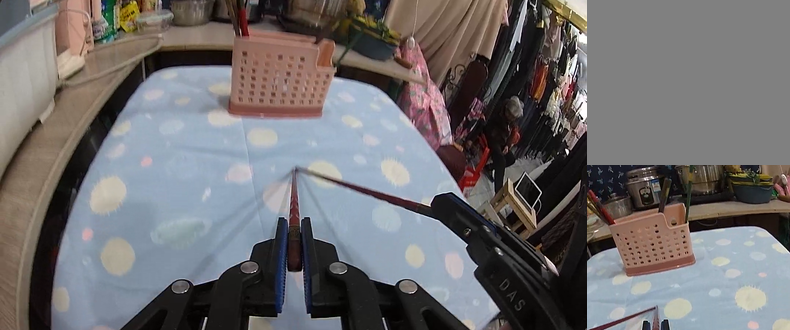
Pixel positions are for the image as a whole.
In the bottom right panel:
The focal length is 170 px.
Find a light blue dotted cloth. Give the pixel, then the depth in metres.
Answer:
(754, 297), 0.304 metres

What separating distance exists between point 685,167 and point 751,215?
40.9 cm

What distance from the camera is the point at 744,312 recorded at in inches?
10.84

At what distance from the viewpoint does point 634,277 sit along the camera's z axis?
1.417 feet

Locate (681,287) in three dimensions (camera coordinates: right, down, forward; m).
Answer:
(-0.014, 0.084, 0.362)

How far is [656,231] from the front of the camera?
403mm

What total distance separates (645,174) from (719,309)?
89.7 centimetres

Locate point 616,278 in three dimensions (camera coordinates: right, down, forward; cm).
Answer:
(-19.5, 8.1, 44.0)

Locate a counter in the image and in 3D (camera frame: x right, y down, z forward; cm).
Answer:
(739, 207), at (24.3, -19.3, 79.3)

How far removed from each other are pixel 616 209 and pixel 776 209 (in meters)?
0.848

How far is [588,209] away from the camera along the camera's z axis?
1.047m

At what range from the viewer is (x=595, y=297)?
371 millimetres

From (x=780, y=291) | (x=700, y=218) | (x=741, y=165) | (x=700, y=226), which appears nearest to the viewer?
(x=780, y=291)

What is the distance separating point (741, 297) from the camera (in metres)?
0.309

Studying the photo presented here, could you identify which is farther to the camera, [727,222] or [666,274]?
[727,222]

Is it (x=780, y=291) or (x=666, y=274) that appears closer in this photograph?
(x=780, y=291)

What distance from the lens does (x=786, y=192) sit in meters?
0.982

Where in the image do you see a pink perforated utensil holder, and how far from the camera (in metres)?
(654, 243), 0.411 metres

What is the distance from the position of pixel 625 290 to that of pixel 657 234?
0.153 meters

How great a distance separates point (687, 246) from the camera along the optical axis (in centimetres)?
43.1
